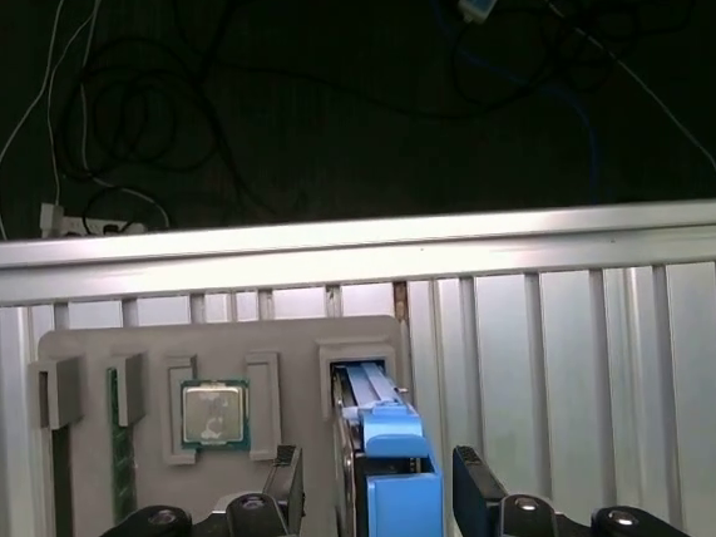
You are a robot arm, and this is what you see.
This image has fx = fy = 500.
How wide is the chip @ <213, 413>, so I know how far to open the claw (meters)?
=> 0.035 meters.
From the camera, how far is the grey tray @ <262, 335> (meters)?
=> 0.283 meters.
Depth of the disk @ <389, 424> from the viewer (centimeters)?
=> 14.3 centimeters.
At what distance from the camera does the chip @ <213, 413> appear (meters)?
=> 0.269 meters.
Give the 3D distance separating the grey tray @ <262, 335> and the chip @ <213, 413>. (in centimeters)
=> 4.9 centimeters.
